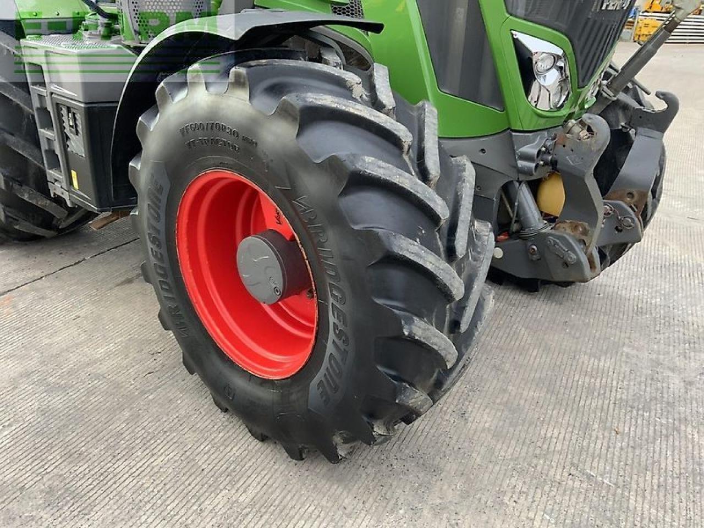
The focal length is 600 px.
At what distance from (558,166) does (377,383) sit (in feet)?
4.08

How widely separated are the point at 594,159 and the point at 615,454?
3.37ft

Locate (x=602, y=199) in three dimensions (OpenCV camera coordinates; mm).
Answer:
(1044, -267, 2510)

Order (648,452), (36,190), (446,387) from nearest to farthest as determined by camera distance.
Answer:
1. (446,387)
2. (648,452)
3. (36,190)

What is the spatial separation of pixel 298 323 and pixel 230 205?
18.0 inches

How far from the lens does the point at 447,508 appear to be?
1695mm

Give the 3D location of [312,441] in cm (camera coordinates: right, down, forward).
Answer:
(-11, 50, 168)

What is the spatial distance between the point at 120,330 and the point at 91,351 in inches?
6.7

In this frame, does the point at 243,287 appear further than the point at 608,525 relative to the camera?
Yes

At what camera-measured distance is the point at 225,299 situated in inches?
78.7

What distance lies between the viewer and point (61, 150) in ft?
7.53

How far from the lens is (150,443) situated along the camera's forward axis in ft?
6.18

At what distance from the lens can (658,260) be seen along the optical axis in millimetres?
3363

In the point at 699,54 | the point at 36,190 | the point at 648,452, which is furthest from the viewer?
the point at 699,54

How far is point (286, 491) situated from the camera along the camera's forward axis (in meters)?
1.73

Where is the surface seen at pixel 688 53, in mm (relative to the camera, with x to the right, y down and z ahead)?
(7902, -4943, 14156)

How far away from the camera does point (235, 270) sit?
80.7 inches

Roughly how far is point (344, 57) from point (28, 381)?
158 centimetres

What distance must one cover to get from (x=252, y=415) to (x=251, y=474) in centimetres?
17

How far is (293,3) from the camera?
2031mm

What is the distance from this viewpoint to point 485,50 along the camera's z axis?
6.66 ft

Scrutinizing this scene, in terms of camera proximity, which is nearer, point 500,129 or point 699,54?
point 500,129

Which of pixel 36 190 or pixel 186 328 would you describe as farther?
pixel 36 190
